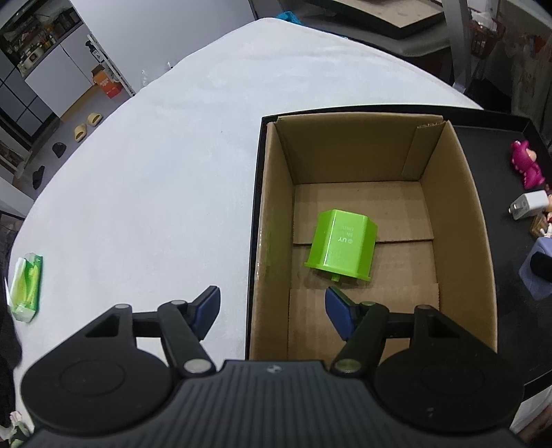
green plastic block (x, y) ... (340, 246)
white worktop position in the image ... (155, 190)
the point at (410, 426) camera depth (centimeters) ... 4
